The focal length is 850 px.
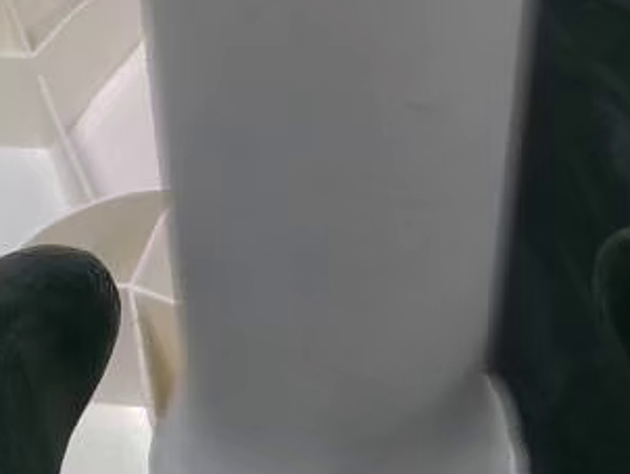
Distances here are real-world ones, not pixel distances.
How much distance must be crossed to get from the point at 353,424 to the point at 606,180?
18.9cm

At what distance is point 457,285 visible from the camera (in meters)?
0.087

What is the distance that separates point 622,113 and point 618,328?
21.5cm

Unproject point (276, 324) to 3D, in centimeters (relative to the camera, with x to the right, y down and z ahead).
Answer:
(-0.4, 0.8, 8.3)

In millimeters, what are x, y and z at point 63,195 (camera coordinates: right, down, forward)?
(-72, -12, 238)

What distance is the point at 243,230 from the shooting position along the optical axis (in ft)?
0.227

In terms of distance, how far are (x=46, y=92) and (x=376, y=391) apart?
224 millimetres

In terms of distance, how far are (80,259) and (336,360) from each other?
32 millimetres

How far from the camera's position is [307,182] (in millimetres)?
66

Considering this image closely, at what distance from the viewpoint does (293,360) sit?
0.280 ft

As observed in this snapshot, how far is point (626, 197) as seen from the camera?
0.810ft

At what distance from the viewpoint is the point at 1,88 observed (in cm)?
27.3

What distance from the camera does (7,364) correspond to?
73 millimetres

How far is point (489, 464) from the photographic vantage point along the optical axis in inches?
4.01

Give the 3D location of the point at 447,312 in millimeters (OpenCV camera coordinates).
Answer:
(13, 8, 87)

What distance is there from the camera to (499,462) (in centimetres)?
10.4
